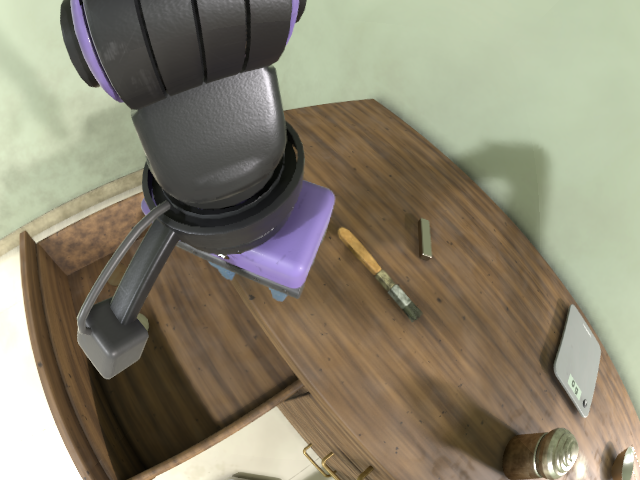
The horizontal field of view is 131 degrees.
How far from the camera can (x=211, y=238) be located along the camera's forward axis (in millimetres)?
94

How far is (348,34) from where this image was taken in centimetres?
70.1

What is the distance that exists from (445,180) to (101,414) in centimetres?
79.2

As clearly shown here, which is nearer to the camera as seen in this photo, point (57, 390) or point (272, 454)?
point (57, 390)

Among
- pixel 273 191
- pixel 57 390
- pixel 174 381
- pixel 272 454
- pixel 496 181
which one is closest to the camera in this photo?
pixel 273 191

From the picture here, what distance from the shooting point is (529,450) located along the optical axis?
0.722 feet

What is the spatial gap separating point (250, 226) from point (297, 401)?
0.512 meters

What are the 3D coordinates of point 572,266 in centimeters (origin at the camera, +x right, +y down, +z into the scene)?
(60.9, 6.4, 48.0)

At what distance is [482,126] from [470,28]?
0.792ft

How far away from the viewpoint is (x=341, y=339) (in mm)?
317

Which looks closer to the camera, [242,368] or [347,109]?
[242,368]

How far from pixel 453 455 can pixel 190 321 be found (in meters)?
0.467

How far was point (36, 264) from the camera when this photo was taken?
12.02 inches

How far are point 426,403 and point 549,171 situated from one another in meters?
0.545

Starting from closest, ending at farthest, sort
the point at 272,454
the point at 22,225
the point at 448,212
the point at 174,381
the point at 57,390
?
the point at 57,390, the point at 174,381, the point at 448,212, the point at 272,454, the point at 22,225

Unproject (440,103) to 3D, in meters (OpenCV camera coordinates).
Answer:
(0.305, -0.346, 0.607)

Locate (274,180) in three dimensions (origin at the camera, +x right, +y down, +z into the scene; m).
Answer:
(-0.018, -0.023, 0.108)

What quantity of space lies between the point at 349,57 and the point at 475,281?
73.6 cm

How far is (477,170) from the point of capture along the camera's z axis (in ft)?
2.002

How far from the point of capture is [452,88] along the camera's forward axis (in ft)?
1.844

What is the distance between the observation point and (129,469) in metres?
0.237

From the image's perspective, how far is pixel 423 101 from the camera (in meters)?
0.641
